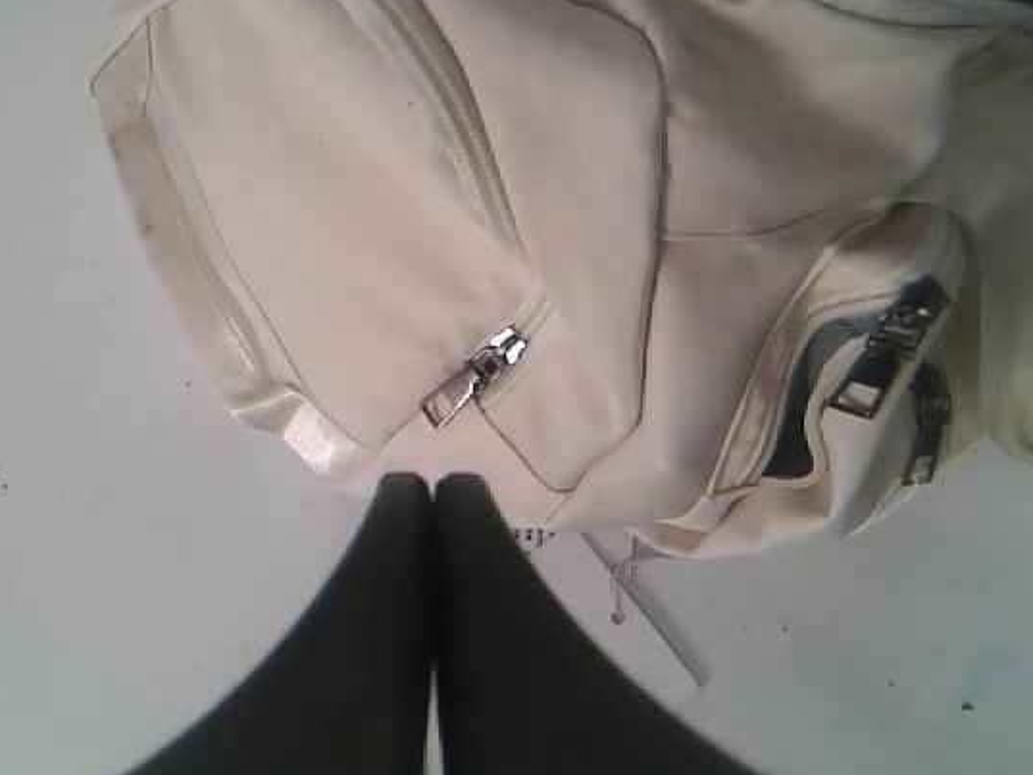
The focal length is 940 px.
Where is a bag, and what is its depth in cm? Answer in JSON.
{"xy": [608, 197], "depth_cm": 20.8}
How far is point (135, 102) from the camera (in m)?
0.391
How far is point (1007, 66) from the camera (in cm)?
25.1
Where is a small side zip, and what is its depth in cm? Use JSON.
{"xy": [920, 304], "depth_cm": 21.3}
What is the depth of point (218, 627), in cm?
34.2
